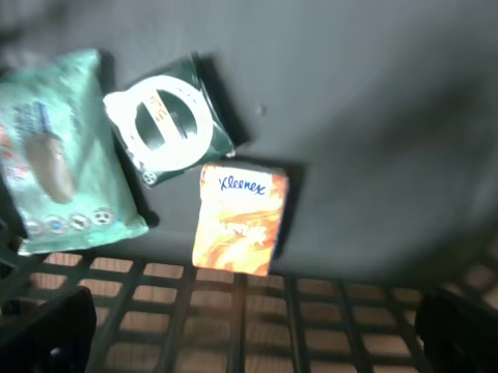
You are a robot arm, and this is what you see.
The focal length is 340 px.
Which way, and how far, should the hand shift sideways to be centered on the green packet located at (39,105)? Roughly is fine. 12 centimeters to the left
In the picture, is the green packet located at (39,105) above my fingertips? Yes
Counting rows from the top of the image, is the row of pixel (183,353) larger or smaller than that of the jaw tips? Larger
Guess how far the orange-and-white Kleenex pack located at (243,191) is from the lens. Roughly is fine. 21 centimeters
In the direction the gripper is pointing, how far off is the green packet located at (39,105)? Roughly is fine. 12 centimeters
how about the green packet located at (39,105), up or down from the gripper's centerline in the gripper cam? Up
